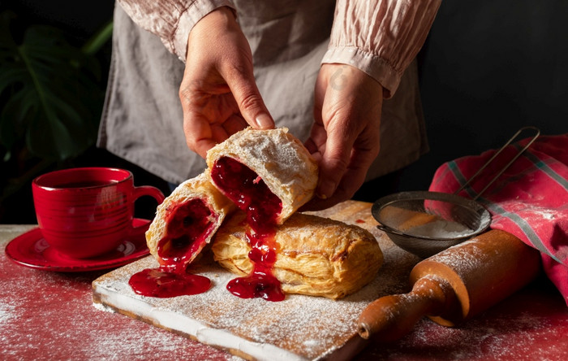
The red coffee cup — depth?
Around 0.841 m.
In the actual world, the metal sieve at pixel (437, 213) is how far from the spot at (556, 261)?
Around 0.170 m.
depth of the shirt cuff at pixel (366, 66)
Around 0.894 m.
